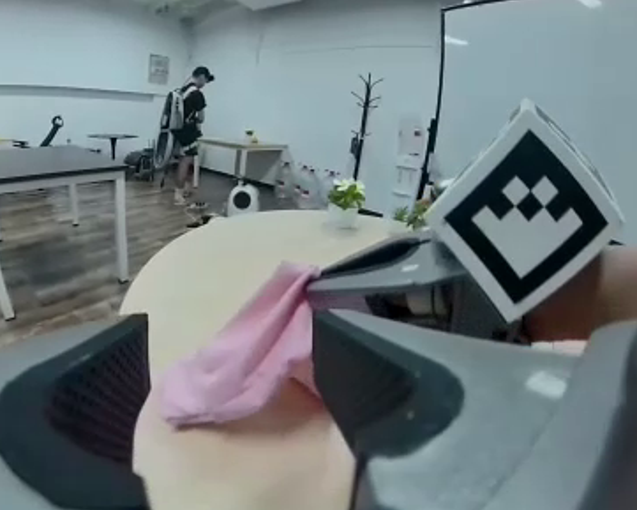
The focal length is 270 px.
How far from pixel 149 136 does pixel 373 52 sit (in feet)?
13.082

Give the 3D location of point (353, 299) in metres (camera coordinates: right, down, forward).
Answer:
(0.023, 0.029, 0.184)

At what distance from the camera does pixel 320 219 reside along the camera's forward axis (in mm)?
860

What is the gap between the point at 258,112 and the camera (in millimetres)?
3625

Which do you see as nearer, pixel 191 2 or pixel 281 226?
pixel 281 226

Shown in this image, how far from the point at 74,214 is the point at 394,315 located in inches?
105.24

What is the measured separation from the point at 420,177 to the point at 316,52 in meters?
2.795

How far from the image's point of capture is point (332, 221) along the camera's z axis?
821mm

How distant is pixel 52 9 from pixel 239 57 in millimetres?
3109

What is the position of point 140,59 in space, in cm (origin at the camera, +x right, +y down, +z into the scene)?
(-285.1, -326.8, 297.3)

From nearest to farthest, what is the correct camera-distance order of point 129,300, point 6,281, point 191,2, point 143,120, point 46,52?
point 129,300 < point 6,281 < point 46,52 < point 191,2 < point 143,120

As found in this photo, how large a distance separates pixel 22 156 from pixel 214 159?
3.649 m

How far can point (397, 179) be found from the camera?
3067mm

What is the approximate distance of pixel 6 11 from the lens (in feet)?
2.781

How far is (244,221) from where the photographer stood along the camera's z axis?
73.0cm

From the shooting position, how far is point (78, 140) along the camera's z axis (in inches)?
105.86

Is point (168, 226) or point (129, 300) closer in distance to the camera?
point (129, 300)

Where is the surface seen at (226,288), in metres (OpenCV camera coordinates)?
(-0.150, 0.061, 0.441)

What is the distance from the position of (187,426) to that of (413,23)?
3.748 metres

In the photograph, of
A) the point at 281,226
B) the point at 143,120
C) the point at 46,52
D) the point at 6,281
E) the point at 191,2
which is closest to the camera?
the point at 281,226

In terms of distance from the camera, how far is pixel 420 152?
2.853 m

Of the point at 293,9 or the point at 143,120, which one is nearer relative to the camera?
the point at 293,9

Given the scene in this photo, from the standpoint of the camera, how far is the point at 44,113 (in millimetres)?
2060
